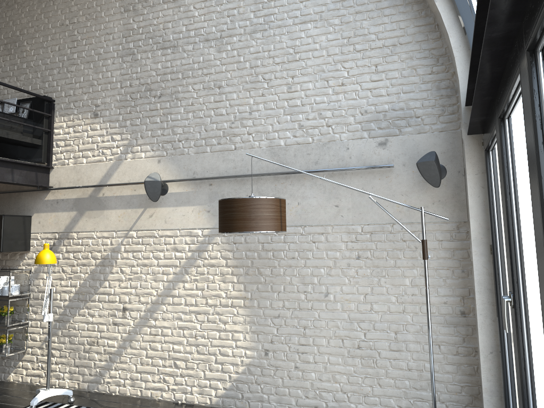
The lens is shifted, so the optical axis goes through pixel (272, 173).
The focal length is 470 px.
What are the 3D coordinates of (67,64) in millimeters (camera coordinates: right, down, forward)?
(-2506, -1332, 5752)

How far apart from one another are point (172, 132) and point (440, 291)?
3.10 meters

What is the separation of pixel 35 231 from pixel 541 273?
5498 millimetres

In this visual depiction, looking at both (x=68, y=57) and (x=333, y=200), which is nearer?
(x=333, y=200)

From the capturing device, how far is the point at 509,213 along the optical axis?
2.46 meters

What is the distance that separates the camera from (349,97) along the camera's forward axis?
14.6 feet

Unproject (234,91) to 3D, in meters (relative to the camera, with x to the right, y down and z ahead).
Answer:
(-0.40, -0.85, 4.89)

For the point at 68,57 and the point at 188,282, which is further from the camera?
the point at 68,57

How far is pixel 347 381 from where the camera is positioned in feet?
13.6

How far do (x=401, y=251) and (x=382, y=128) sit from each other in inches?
44.1

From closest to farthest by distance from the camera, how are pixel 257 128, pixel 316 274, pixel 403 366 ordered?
1. pixel 403 366
2. pixel 316 274
3. pixel 257 128

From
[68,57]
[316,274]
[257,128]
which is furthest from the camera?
[68,57]

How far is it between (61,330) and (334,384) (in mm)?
3149

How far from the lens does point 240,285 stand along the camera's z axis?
15.1 ft

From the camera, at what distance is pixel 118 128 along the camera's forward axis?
5367 mm

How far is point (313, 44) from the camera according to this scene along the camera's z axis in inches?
183

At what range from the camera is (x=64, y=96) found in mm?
5717

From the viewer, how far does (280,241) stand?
178 inches

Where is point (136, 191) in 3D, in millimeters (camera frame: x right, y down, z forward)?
(-1493, 199, 5172)

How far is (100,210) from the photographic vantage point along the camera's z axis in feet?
17.4

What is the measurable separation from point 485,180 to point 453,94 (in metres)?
0.89

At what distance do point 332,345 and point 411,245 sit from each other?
1.15m

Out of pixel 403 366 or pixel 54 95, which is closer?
pixel 403 366
